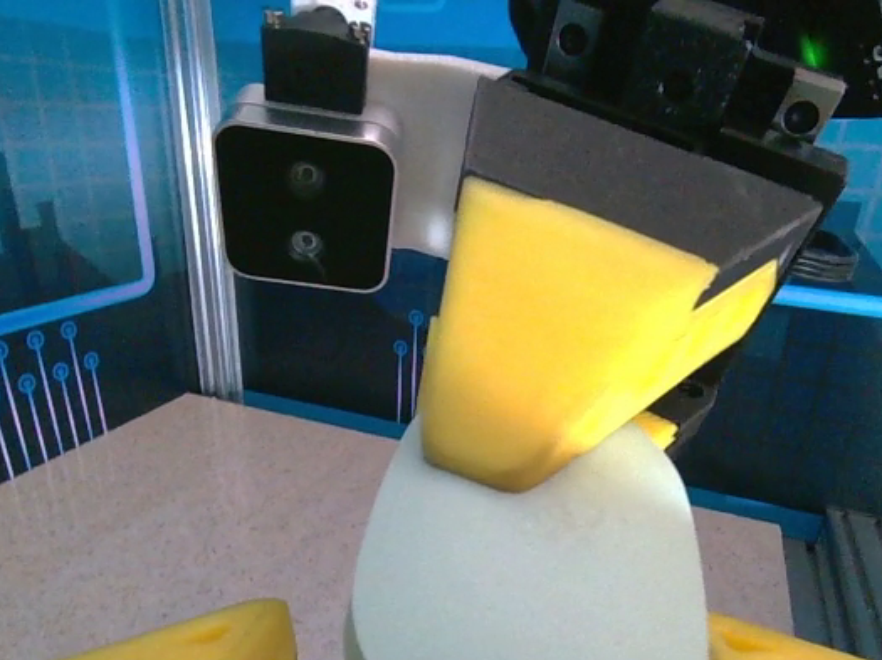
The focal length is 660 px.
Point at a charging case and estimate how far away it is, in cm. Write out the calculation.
Position in the image: (523, 588)
Edge pixels: (350, 609), (706, 609)
Size in pixels = 706 − 350 = 356 px
Real size ≈ 4.1 cm
Depth = focal length × real size ÷ size in pixels = 660 × 4.1 ÷ 356 = 7.6 cm
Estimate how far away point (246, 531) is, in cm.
56.9
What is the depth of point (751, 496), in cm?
67.1
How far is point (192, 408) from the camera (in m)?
0.791
